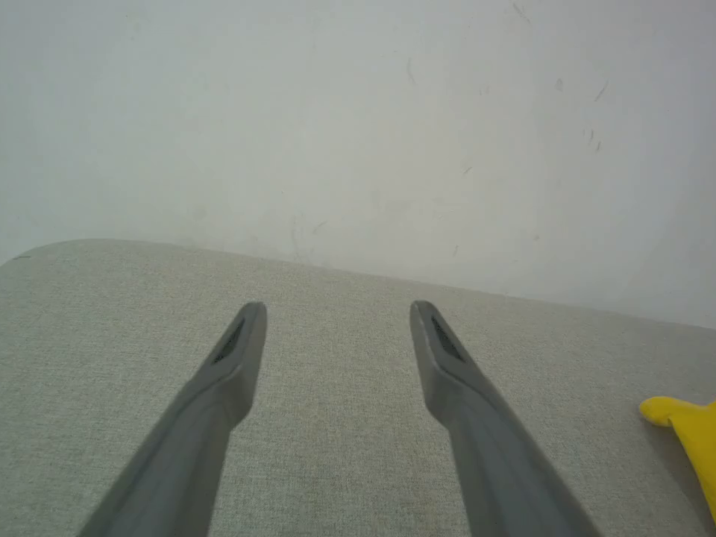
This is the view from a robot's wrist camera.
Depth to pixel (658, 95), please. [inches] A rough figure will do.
19 in

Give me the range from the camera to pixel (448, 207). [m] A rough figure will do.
0.56 m

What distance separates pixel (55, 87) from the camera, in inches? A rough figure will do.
17 in

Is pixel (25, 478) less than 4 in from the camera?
Nope

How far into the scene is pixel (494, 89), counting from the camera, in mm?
475 mm

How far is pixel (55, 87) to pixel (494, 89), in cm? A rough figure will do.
56 cm

